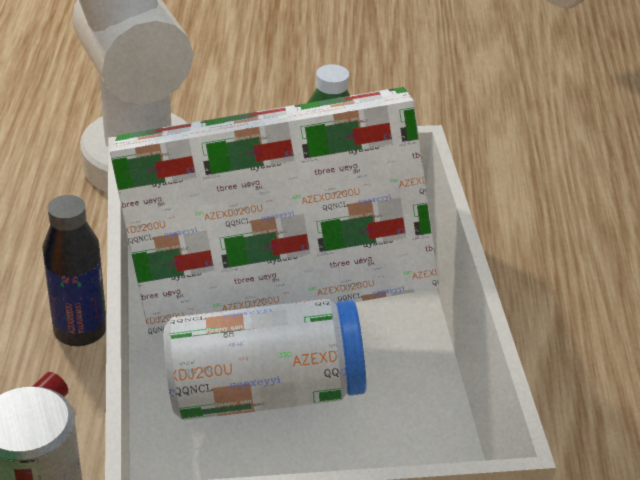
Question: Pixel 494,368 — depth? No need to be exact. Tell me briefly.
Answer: Close to 96 centimetres.

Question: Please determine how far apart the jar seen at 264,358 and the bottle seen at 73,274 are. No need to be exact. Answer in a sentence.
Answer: The distance is about 20 centimetres.

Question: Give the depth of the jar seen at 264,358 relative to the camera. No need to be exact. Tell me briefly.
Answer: Close to 94 centimetres.

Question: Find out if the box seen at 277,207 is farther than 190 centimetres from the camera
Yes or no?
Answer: No

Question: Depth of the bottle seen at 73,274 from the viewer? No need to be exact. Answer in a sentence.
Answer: I'd say 103 centimetres.

